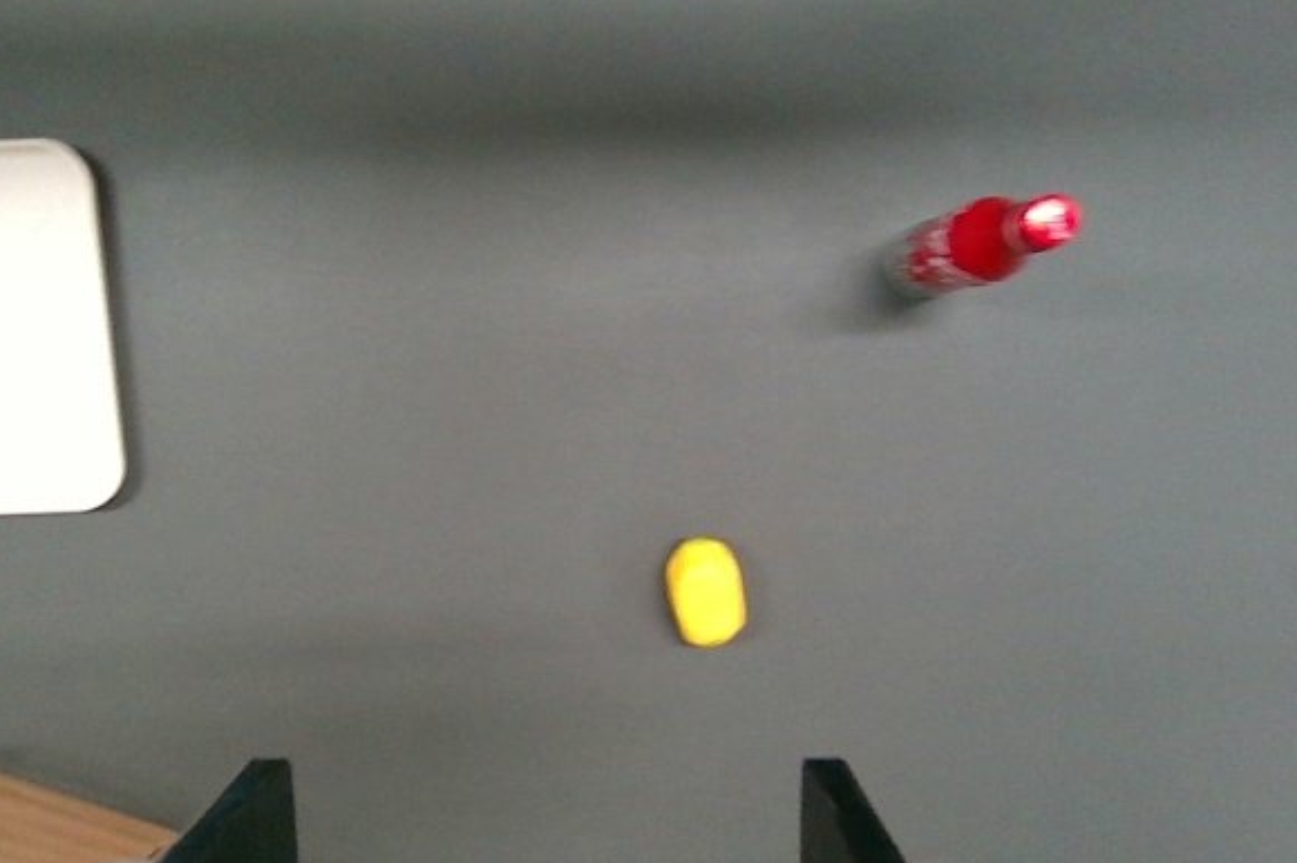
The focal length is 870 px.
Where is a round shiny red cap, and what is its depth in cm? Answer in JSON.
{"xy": [1052, 220], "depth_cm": 43.6}
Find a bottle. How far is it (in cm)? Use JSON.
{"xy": [976, 244], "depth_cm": 49.0}
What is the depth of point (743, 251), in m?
0.617
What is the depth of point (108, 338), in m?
0.623
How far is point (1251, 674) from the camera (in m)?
0.659
